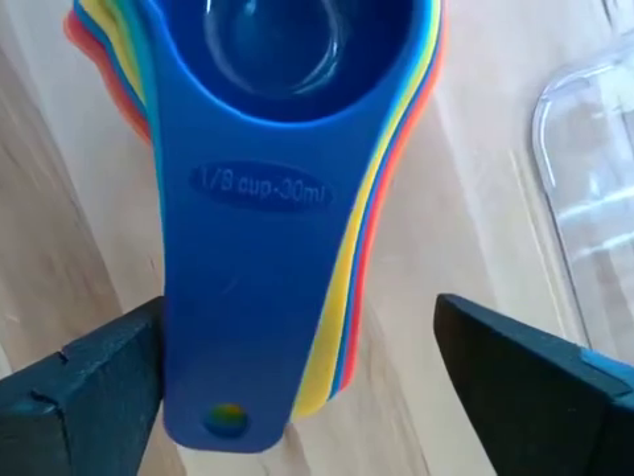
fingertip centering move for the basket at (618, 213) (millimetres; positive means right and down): [130, -6]
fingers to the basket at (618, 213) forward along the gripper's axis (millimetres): 67
